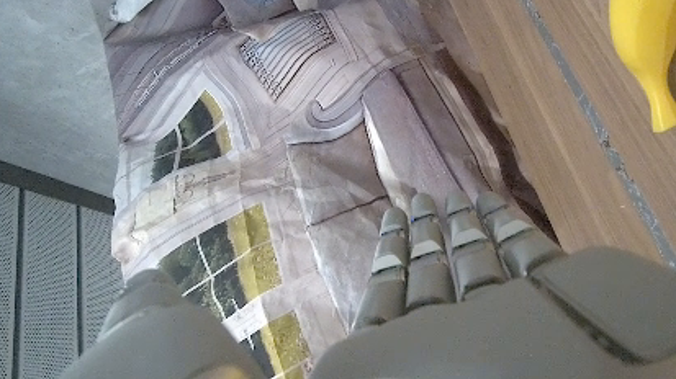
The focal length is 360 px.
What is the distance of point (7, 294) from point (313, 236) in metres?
1.27

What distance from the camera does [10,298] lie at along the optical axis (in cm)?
132.2

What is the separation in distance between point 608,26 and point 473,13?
366 mm

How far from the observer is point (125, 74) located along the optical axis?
102.6 centimetres

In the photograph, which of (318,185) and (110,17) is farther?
(110,17)

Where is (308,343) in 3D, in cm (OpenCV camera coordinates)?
(-4.4, 22.3, 56.2)

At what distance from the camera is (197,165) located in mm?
815

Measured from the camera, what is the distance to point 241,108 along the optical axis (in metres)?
0.85

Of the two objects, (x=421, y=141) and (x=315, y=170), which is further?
(x=315, y=170)

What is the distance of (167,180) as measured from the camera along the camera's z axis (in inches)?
31.78

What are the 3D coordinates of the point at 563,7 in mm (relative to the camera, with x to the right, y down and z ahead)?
(196, -145, 304)

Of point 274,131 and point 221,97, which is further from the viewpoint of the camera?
point 221,97

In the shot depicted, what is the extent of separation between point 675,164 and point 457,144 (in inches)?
15.30

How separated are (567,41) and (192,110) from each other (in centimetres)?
80.5

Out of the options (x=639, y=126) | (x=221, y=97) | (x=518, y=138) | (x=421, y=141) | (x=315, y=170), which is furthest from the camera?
(x=221, y=97)

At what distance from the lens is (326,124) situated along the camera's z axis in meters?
0.75

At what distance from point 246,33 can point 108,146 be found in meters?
0.92

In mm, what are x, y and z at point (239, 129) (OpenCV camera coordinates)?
(-204, -115, 834)

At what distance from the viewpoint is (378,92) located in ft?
2.21

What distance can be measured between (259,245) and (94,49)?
0.90 meters

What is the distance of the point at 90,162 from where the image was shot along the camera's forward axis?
1.55m

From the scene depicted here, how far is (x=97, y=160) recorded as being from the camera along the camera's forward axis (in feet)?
5.08

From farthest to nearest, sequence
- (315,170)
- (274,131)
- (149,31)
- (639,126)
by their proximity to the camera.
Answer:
(149,31)
(274,131)
(315,170)
(639,126)
